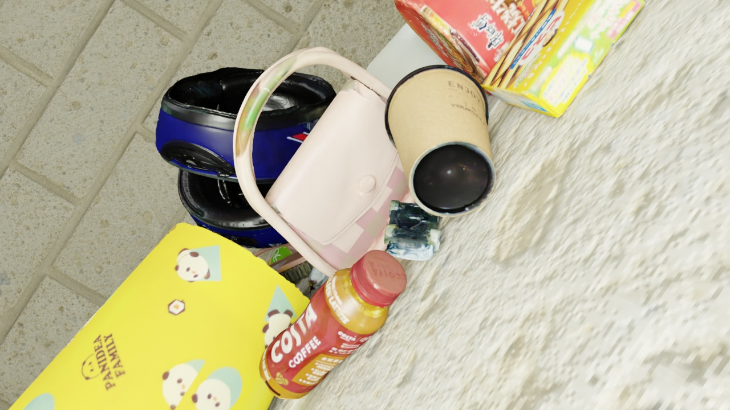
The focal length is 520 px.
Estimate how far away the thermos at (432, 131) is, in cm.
42.4
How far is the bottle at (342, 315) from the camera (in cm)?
43.8
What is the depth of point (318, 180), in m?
0.443
